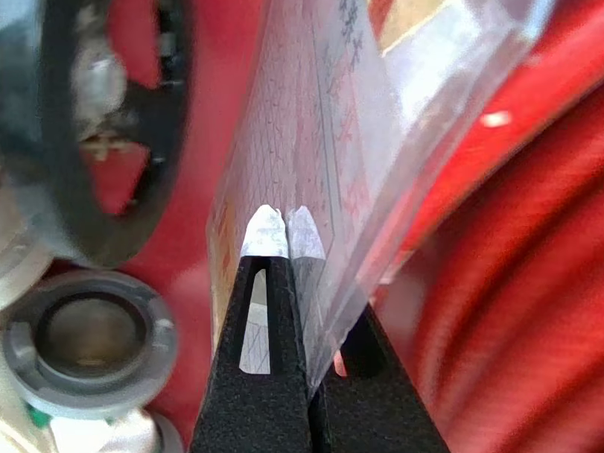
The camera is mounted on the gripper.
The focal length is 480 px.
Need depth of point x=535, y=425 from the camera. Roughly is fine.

16 cm.

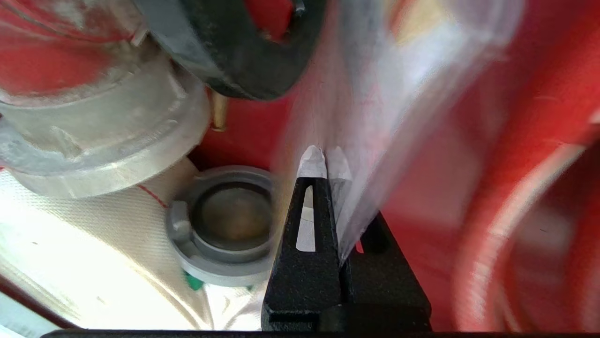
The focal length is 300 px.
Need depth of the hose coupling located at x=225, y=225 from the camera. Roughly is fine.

23 cm.

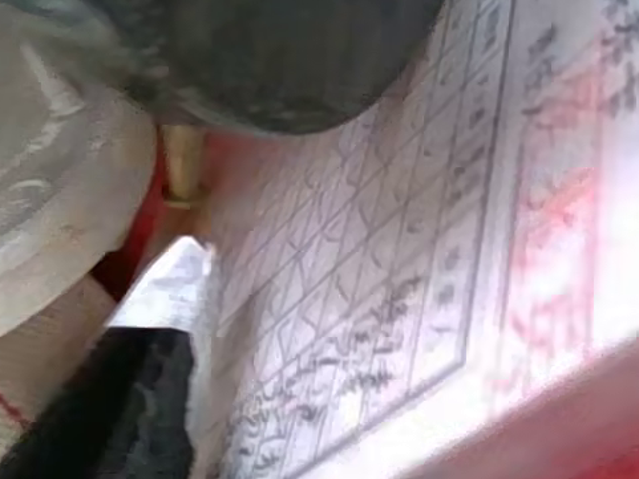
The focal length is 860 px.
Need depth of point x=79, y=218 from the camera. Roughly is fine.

16 cm.

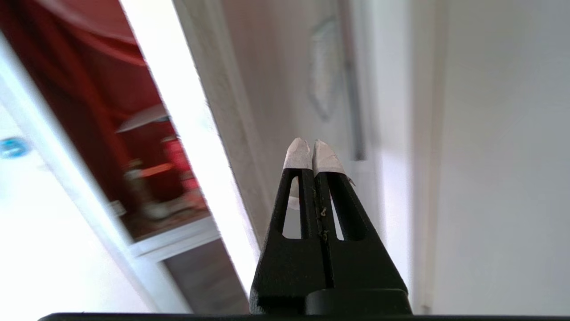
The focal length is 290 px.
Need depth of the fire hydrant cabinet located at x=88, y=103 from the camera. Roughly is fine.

62 cm.

